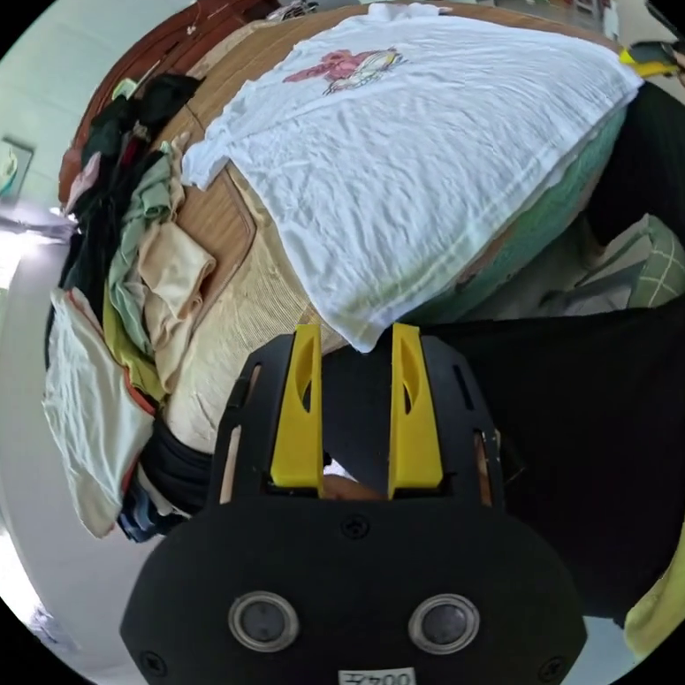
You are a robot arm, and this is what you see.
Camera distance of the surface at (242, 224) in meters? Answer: 0.355 m
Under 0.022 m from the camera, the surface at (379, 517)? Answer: No
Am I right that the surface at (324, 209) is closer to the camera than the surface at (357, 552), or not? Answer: No
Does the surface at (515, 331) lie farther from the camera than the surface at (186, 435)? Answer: No
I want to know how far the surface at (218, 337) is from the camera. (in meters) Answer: 0.284 m
